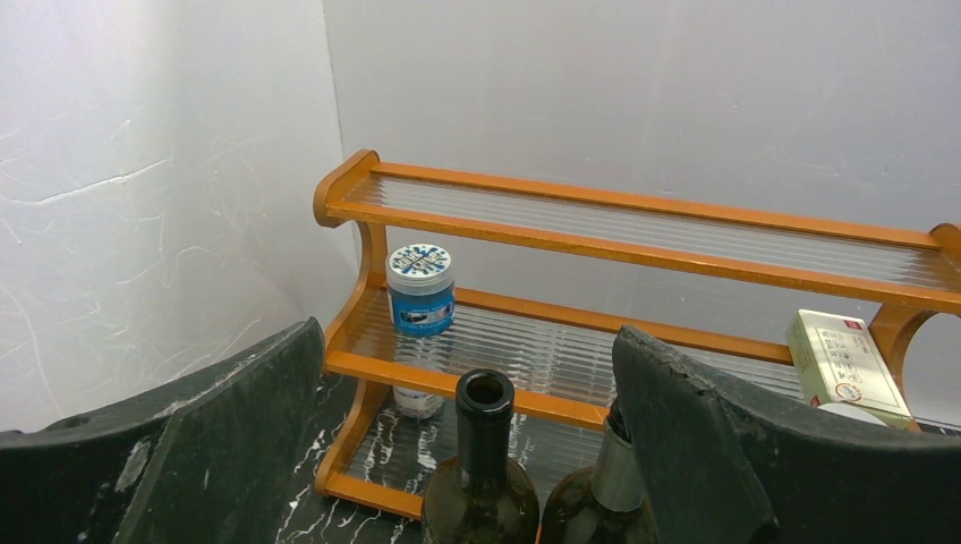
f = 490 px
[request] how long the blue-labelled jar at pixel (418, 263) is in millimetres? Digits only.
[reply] 88
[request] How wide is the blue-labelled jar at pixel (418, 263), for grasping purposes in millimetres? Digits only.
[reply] 59
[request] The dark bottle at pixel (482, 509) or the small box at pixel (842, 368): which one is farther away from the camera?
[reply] small box
